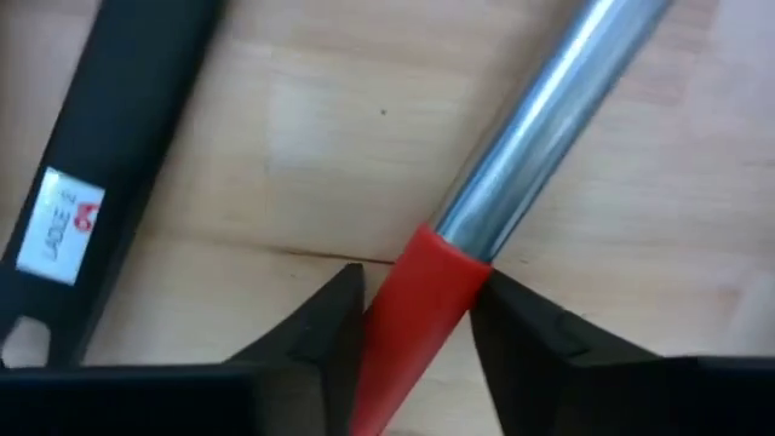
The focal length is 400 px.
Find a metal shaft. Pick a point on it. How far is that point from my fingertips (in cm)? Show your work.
Where the fingertips would meet: pixel (423, 283), depth ≈ 10.9 cm
Metal shaft: pixel (614, 23), depth ≈ 7.1 cm
Forward = object depth - fingertip depth = 7.1 - 10.9 = -3.8 cm
Right of the fingertips ≈ 3.2 cm
Down from the fingertips ≈ -5.4 cm
Distance = √(forward² + right² + down²) = √((-3.8)² + 3.2² + (-5.4)²) = 7.3 cm
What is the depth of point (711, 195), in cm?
10.3
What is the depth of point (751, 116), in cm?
9.7
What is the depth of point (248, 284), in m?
0.094
